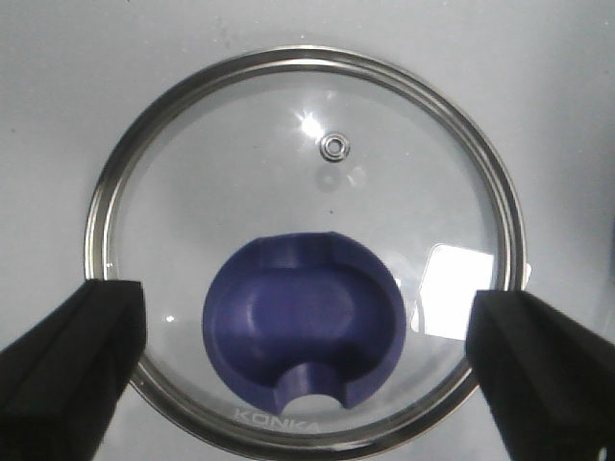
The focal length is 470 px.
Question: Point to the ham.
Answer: not visible

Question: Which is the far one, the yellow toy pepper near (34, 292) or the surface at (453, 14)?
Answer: no yellow toy pepper in view

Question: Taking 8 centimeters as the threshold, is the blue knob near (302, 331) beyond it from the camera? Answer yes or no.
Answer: yes

